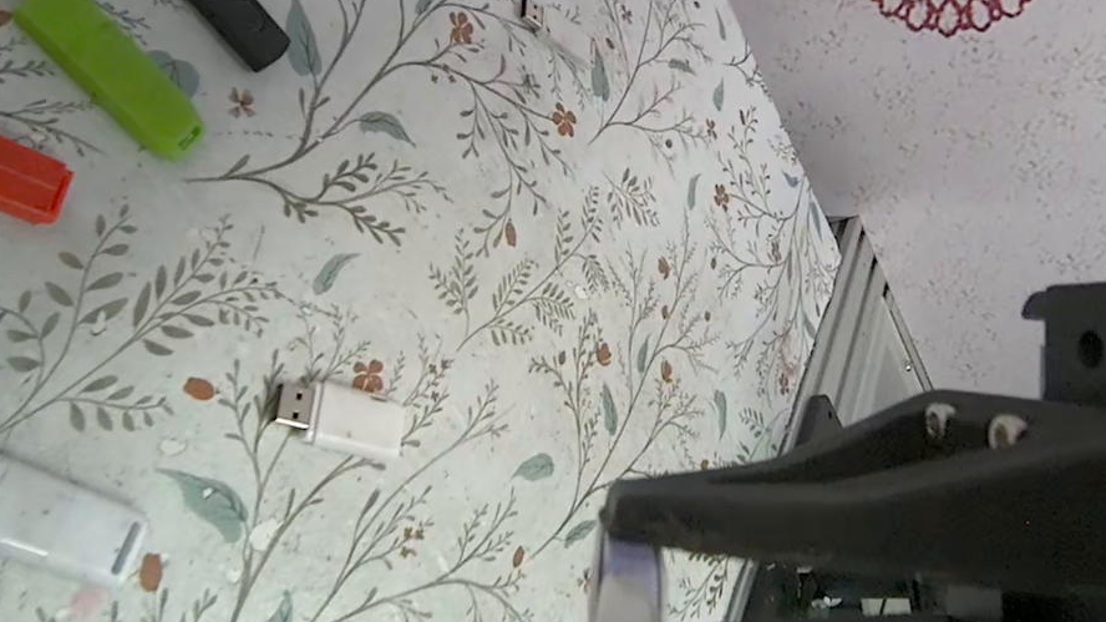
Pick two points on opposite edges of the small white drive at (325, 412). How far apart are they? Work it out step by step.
Physical size ≈ 4.7 cm
Opposite edges: (273, 394), (402, 439)
Apparent size = √((402 - 273)² + (439 - 394)²) = 137 px
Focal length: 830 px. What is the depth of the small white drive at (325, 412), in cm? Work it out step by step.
Depth = focal length · physical size / apparent size = 830 · 4.7 / 137 = 28.5 cm
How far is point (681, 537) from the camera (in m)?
0.116
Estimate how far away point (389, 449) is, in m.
0.292
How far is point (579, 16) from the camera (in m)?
0.467
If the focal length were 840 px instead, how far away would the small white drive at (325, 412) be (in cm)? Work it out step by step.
Depth = focal length · physical size / apparent size = 840 · 4.7 / 137 = 28.8 cm
